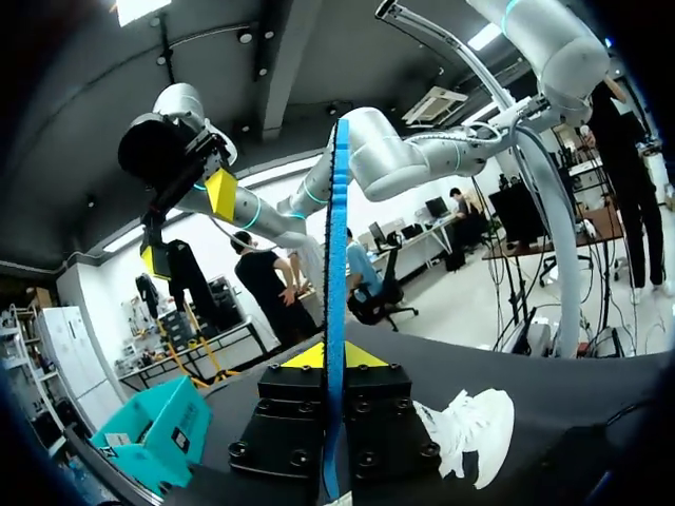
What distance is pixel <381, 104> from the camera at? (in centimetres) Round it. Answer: I'd estimate 359 centimetres.
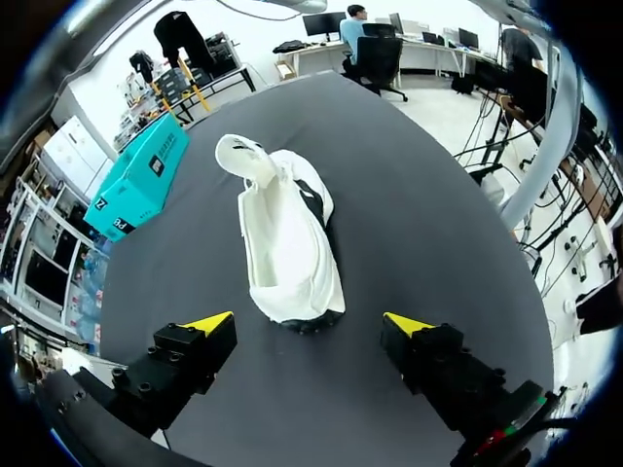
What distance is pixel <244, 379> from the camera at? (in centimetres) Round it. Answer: I'd estimate 21 centimetres.
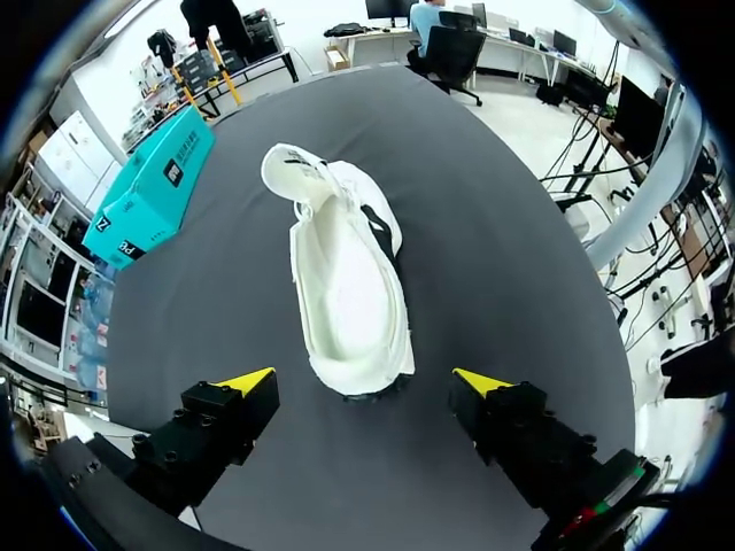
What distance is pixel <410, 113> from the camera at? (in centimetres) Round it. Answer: I'd estimate 43 centimetres.
